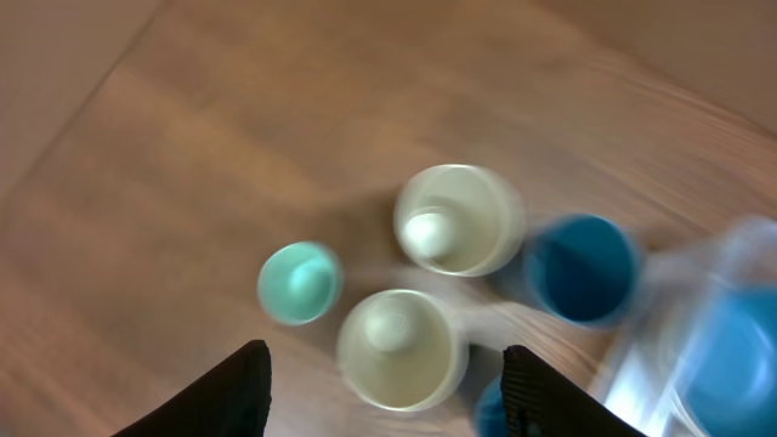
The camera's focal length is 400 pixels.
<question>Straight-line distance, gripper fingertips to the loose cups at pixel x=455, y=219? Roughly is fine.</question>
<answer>approximately 0.37 m</answer>
